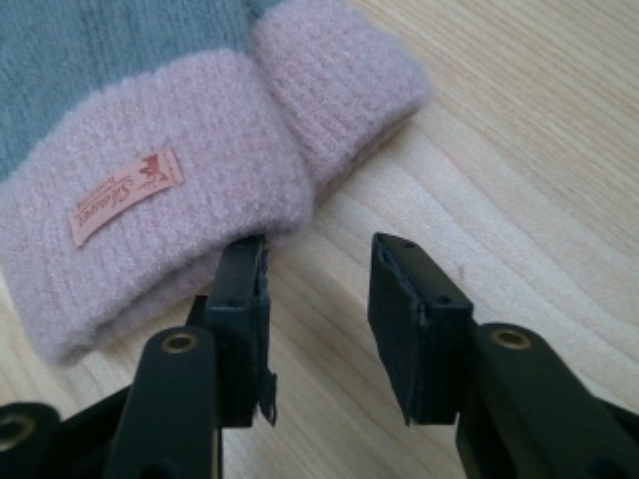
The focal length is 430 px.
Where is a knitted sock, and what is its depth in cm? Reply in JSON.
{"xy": [74, 84], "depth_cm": 12.1}
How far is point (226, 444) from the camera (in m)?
0.115
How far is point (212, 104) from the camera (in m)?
0.112
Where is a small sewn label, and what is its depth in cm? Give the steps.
Position in the image: (150, 174)
Edges: (71, 225), (174, 161)
Span in the image = sqrt((174 - 71)^2 + (225 - 161)^2) = 121 px
True span: about 3.1 cm
Distance from the camera = focal length * true span / span in the image = 430 * 3.1 / 121 = 11.0 cm
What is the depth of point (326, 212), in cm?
13.0
